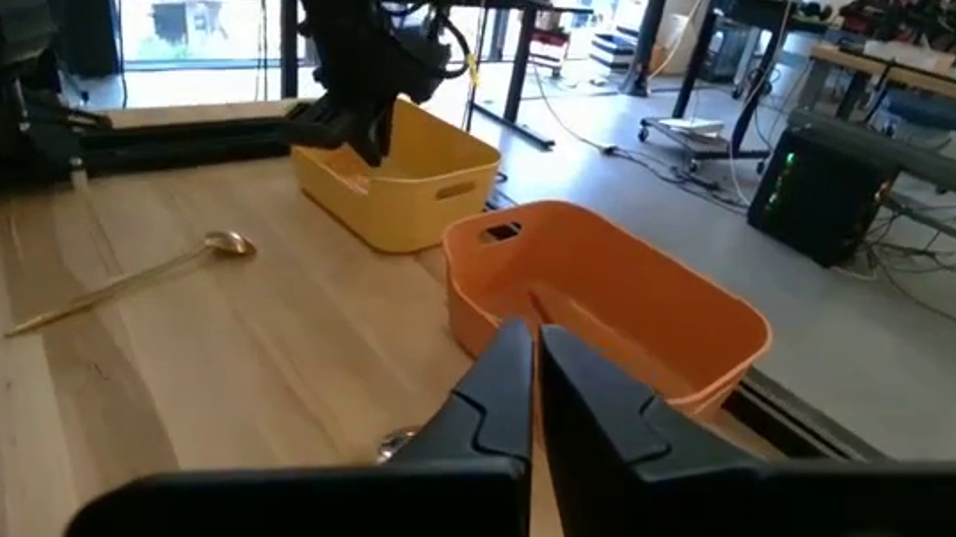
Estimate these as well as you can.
[request] What's the camera's distance to the gold spoon at (226, 244)? No need to be exact.
[reply] 473 millimeters
[request] Is the gold spoon at (226, 244) on the gripper's right or left side?
[reply] left
